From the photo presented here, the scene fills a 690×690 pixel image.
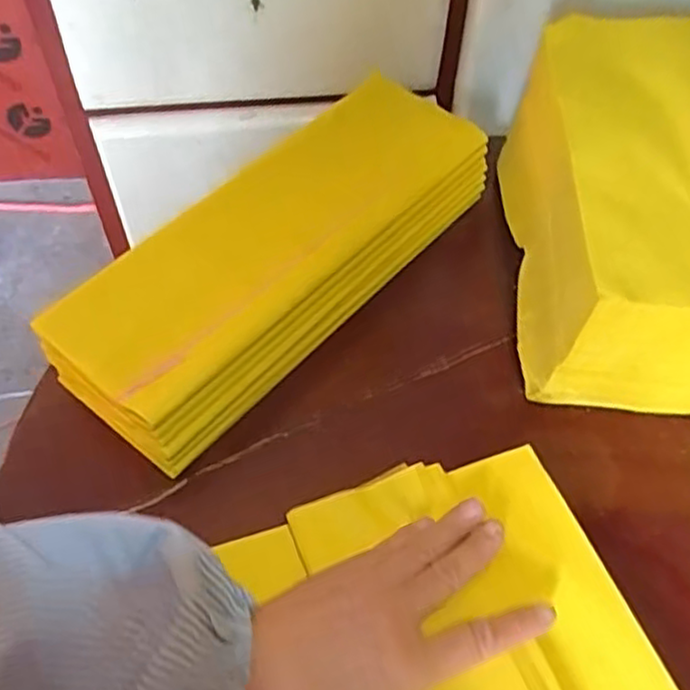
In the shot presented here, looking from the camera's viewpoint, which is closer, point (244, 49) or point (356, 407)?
point (356, 407)

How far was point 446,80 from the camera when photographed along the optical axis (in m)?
0.709

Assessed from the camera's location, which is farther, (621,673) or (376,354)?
(376,354)

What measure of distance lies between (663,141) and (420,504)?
269 mm

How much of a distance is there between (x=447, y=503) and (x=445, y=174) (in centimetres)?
26.3

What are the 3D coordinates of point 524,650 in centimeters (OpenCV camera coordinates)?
(9.3, 15.8, 36.3)

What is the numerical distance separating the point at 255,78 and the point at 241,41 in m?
0.038

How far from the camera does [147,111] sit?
2.271 ft

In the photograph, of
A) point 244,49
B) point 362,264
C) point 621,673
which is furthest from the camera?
point 244,49

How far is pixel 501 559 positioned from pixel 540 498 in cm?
5.2

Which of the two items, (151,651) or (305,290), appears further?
(305,290)

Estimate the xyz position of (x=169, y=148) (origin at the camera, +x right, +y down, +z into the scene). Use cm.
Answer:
(-17.4, -19.4, 71.1)

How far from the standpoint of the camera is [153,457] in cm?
44.7

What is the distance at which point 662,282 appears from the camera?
390mm

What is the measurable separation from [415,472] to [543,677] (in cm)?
12.9

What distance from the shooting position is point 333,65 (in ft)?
2.164

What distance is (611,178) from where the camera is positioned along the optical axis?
0.430 metres

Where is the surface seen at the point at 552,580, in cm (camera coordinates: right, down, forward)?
(11.7, 13.2, 39.8)

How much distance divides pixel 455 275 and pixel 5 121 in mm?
1045

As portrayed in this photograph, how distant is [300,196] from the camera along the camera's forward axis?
560 millimetres

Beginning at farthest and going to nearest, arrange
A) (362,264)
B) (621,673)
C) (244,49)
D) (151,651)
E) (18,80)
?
(18,80), (244,49), (362,264), (621,673), (151,651)

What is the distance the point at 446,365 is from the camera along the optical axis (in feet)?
1.712

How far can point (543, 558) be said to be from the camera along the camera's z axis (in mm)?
406
